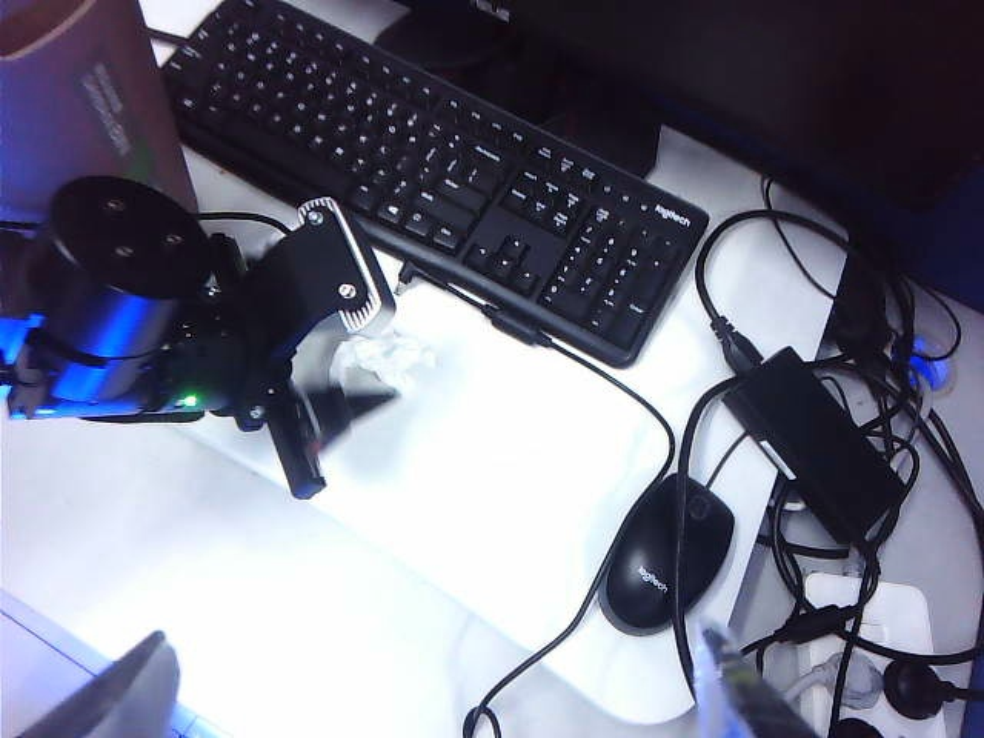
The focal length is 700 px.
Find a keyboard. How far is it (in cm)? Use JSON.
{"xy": [458, 188], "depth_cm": 54.1}
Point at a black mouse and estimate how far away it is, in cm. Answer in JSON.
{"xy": [634, 595], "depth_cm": 42.0}
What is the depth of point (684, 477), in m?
0.46
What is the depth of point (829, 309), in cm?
56.8
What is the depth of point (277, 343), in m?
0.35
